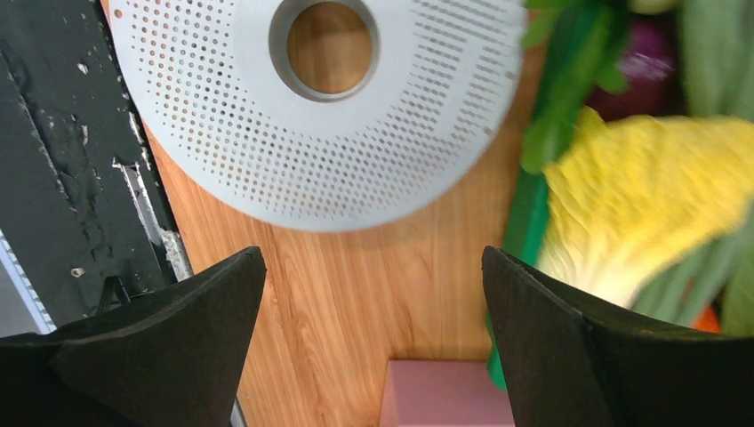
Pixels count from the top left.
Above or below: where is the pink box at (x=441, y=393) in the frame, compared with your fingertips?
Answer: Below
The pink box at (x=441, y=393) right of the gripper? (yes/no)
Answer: Yes
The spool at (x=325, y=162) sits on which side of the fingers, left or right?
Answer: Left
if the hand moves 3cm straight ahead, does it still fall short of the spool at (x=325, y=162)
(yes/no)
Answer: Yes
